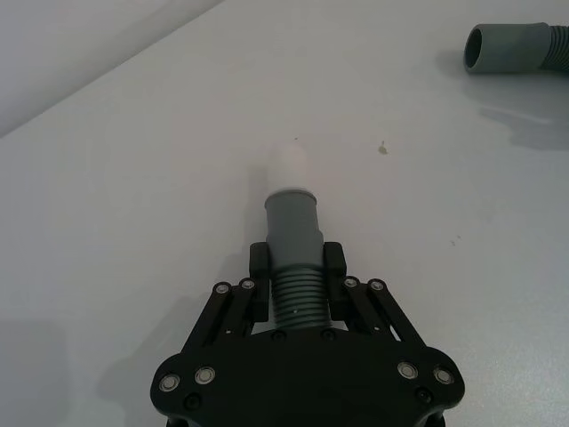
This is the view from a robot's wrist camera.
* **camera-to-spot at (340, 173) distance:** 20 cm
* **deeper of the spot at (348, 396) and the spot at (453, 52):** the spot at (453, 52)
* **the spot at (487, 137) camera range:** 22 cm
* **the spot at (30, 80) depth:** 23 cm
